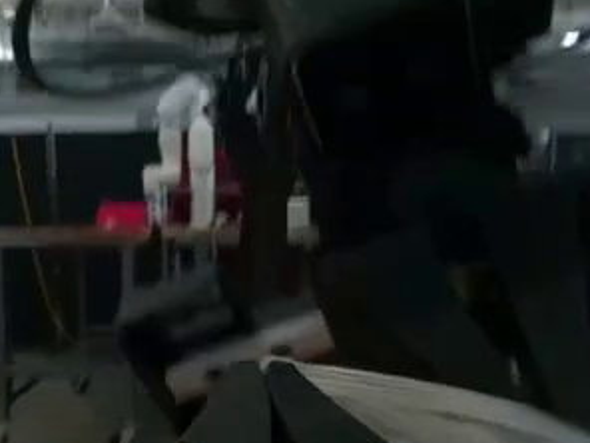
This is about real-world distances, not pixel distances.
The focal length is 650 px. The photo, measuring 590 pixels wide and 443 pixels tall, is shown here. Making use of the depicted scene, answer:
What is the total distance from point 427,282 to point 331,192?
0.039m

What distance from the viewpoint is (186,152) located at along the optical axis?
9.009 ft

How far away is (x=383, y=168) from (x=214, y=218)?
8.491ft

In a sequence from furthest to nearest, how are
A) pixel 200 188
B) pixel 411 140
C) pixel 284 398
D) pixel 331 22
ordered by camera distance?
pixel 200 188, pixel 411 140, pixel 331 22, pixel 284 398

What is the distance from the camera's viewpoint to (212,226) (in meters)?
2.711

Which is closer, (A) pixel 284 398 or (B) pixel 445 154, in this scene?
(A) pixel 284 398

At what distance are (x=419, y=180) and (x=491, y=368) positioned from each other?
0.053 metres

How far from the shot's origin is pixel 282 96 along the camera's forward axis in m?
0.167

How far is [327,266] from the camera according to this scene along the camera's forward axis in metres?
0.158

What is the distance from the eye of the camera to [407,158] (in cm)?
17.6

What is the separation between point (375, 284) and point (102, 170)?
4.610m

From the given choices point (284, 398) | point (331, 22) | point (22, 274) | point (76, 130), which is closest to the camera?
point (284, 398)

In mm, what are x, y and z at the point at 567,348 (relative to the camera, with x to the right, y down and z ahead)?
(54, 26, 135)

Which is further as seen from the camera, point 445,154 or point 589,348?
point 445,154

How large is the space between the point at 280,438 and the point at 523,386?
0.069m

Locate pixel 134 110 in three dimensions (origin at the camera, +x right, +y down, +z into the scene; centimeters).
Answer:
(-119.7, -81.8, 475.9)

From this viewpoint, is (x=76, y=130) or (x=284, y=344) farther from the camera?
(x=76, y=130)

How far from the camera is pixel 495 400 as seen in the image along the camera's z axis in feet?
0.406

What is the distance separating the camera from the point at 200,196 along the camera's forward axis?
8.915 feet

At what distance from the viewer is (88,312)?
12.043 feet

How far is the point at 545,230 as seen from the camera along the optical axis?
15.2 cm

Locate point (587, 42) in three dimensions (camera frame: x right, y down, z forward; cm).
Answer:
(201.9, -123.5, 493.0)

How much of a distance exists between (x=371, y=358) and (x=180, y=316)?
0.059m
